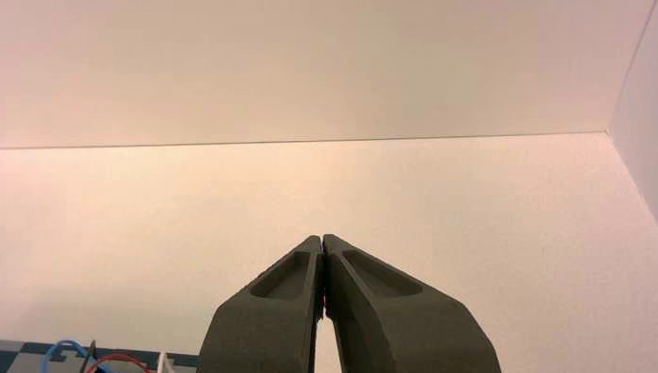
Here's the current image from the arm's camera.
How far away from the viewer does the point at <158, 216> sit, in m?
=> It's roughly 0.593 meters from the lens.
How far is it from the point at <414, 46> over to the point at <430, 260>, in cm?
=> Best guess: 27.7 centimeters.
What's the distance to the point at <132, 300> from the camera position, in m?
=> Roughly 0.491 meters.
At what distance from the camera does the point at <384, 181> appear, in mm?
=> The depth is 594 millimeters.
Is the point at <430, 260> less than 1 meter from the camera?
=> yes
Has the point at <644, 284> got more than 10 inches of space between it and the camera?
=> yes
